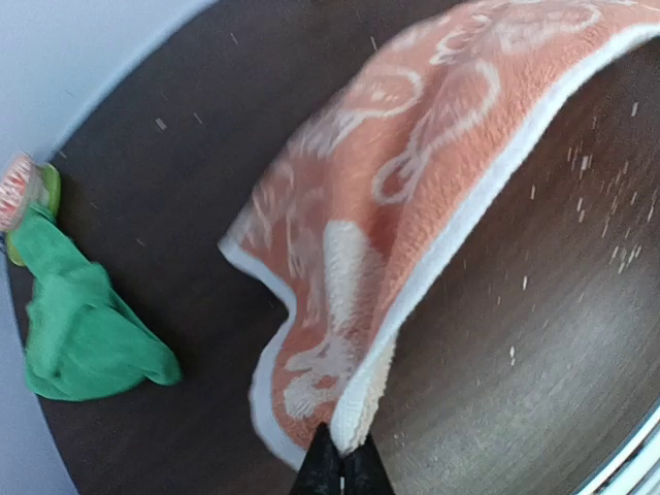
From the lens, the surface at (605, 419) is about 188 mm away.
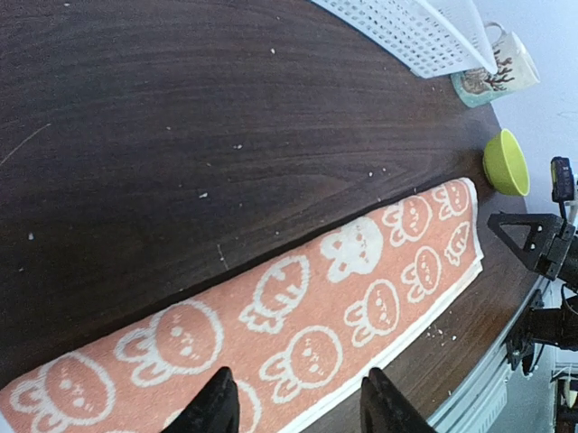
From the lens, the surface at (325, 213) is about 248 mm away.
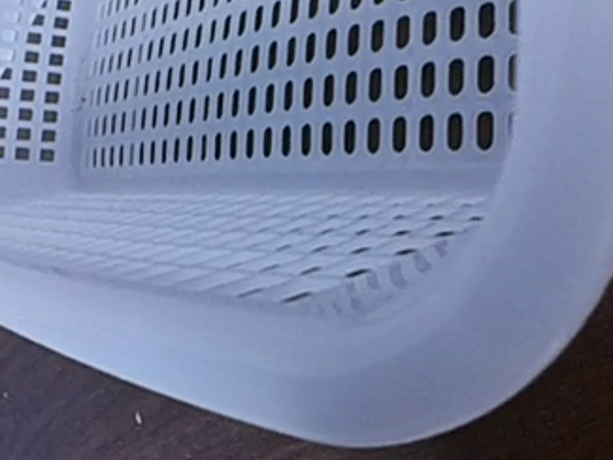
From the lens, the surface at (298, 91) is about 215 mm away.
